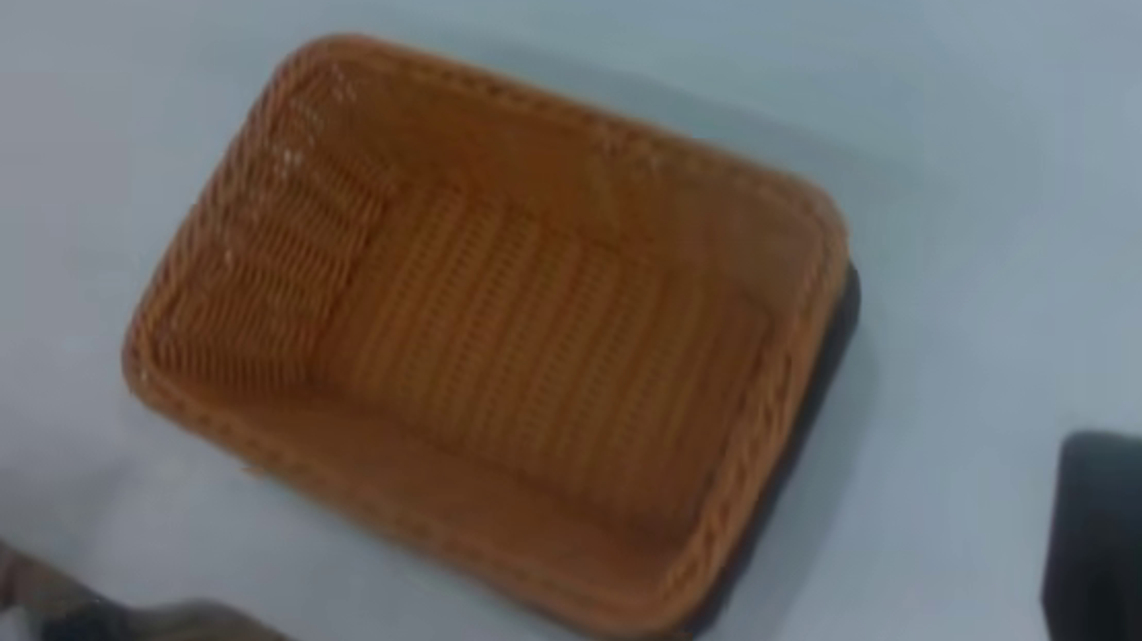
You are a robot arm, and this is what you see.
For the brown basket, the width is 201 millimeters.
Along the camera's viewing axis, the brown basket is 629 millimeters out.
